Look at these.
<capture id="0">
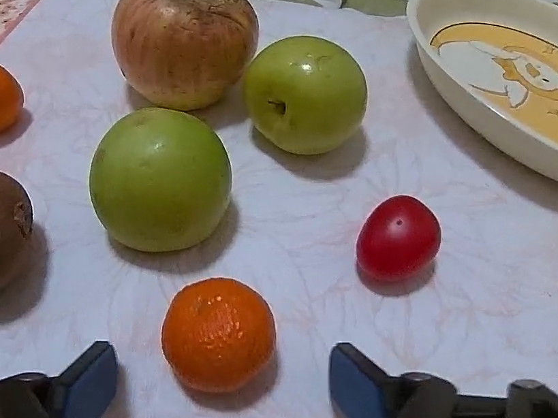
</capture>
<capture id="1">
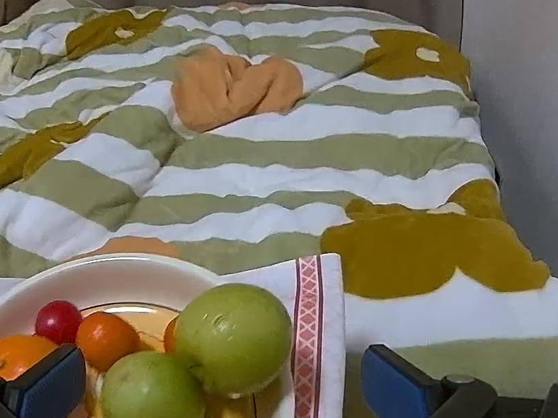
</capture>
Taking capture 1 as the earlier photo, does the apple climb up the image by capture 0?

yes

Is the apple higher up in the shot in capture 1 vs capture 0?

no

